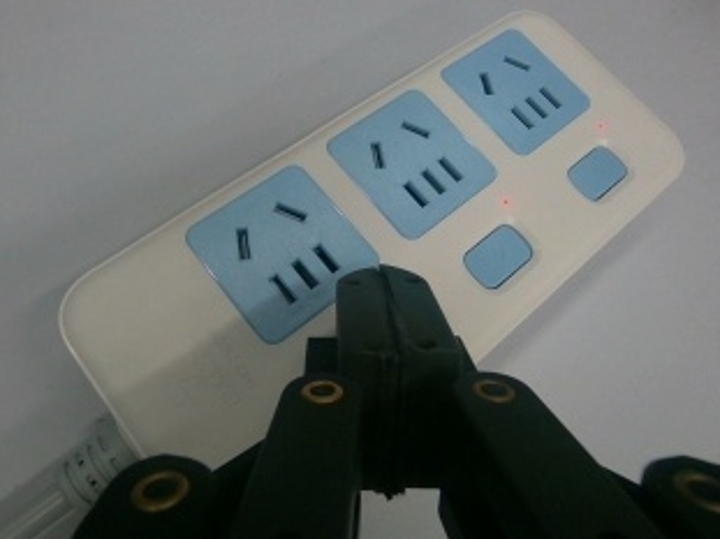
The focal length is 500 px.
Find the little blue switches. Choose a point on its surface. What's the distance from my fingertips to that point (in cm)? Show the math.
Where the fingertips would meet: pixel (376, 306), depth ≈ 11.2 cm
Little blue switches: pixel (498, 255), depth ≈ 12.4 cm
Forward = object depth - fingertip depth = 12.4 - 11.2 = 1.2 cm
Right of the fingertips ≈ 3.2 cm
Down from the fingertips ≈ -1.2 cm
Total distance = √(forward² + right² + down²) = √(1.2² + 3.2² + (-1.2)²) = 3.6 cm
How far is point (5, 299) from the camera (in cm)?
13.4
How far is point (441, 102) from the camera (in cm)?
13.7
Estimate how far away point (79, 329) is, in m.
0.106
